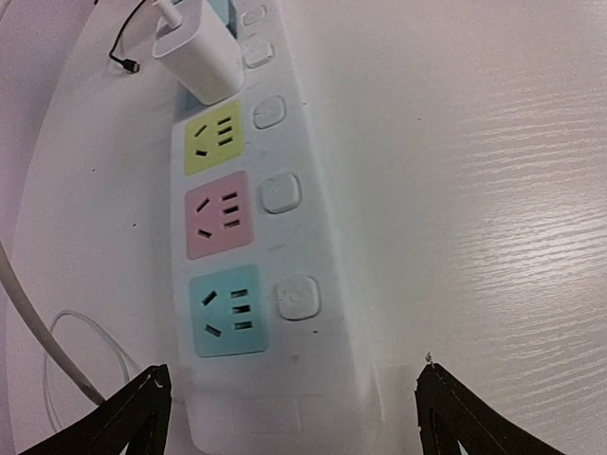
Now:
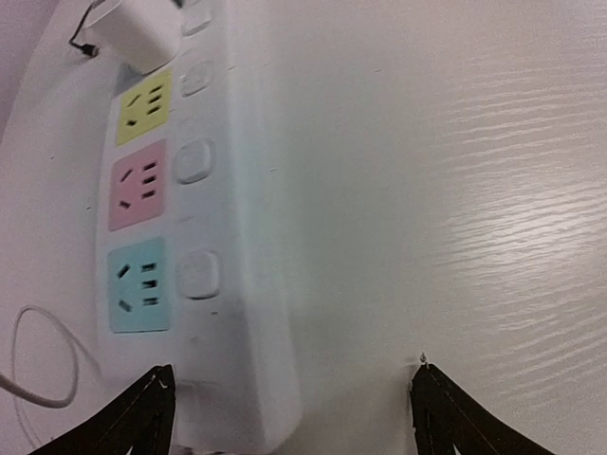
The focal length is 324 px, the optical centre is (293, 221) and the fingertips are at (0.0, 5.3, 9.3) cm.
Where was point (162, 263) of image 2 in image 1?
[255, 289]
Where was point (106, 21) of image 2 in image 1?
[175, 55]
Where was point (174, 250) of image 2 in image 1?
[267, 276]
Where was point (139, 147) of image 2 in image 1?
[215, 177]
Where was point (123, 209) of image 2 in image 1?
[204, 238]
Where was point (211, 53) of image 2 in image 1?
[281, 88]
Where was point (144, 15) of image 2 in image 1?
[212, 51]
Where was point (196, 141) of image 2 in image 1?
[281, 174]
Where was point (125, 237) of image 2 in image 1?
[209, 265]
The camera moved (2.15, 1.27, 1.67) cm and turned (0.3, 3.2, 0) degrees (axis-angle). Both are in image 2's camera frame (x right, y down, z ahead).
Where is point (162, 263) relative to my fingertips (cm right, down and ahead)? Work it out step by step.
Same point in image 1: (255, 289)
Lens distortion: too large to triangulate
Estimated depth: about 10.5 cm
Right of the camera: about -4.5 cm
Down from the camera: about 1.5 cm
From the fingertips = (right, down, depth) - fingertips = (-4.5, 1.5, 10.5) - (0.0, 5.3, 9.3) = (-4.5, -3.8, 1.2) cm
Is that point where the fingertips would close? no
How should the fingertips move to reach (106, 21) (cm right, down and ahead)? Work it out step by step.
Same point in image 1: (175, 55)
Lens distortion: too large to triangulate
Estimated depth: about 10.1 cm
Right of the camera: about -7.8 cm
Down from the camera: about -8.4 cm
From the fingertips = (right, down, depth) - fingertips = (-7.8, -8.4, 10.1) - (0.0, 5.3, 9.3) = (-7.8, -13.7, 0.8) cm
Is that point where the fingertips would close? no
